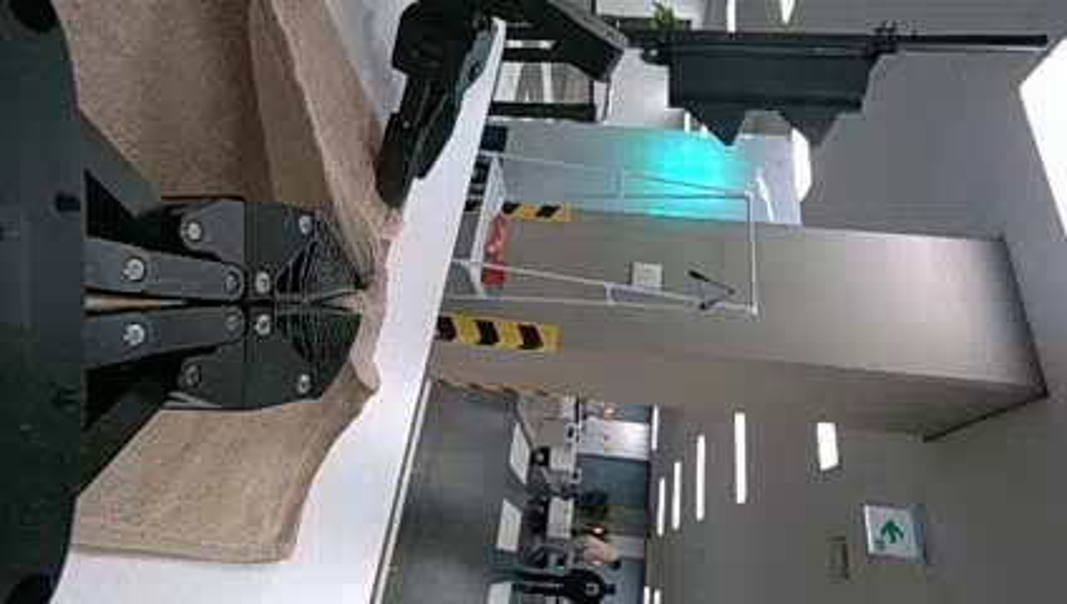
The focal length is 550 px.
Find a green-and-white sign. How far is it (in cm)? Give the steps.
Pixel: (892, 522)
Edges: (866, 533), (917, 533)
Size in pixels = 917 − 866 = 51 px
Real size ≈ 23.9 cm
Distance = focal length × real size / size in pixels = 550 × 23.9 / 51 = 257.7 cm
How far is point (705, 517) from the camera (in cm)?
782.1
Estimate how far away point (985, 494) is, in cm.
233.0
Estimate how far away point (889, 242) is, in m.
2.372
